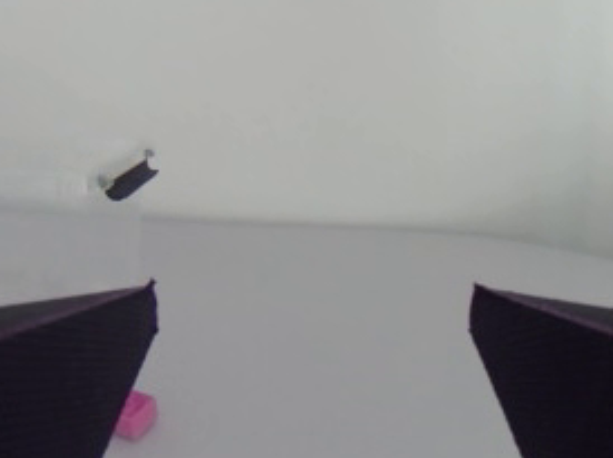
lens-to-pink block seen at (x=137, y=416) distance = 0.31 m
